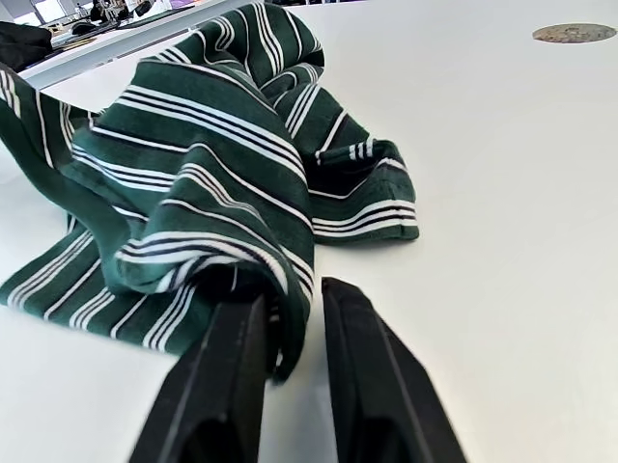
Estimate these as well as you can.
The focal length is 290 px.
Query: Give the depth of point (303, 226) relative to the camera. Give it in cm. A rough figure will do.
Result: 12 centimeters from the camera.
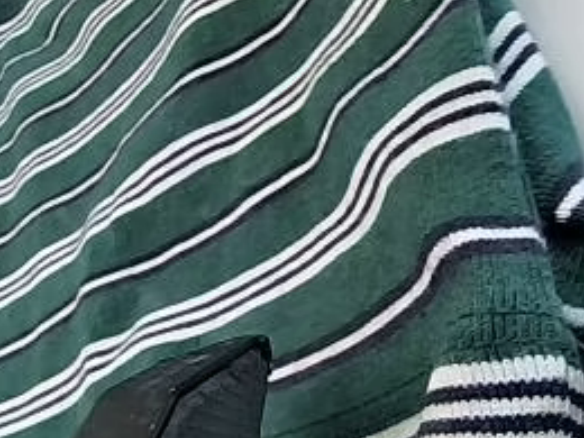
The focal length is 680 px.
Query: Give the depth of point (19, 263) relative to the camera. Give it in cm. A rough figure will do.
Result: 22 centimeters from the camera.
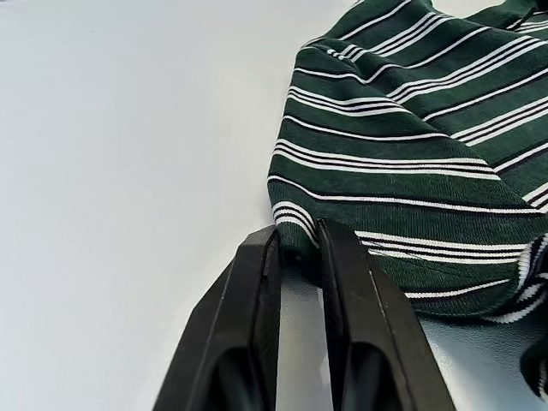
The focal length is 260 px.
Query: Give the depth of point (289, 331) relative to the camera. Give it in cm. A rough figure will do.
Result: 9 centimeters from the camera.
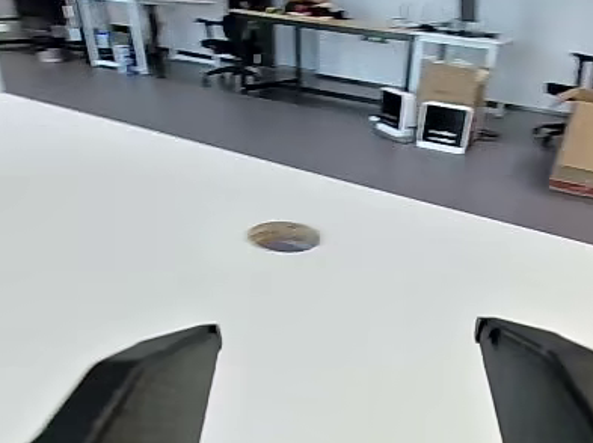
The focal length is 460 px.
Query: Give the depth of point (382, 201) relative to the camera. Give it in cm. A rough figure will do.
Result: 39 centimeters from the camera.
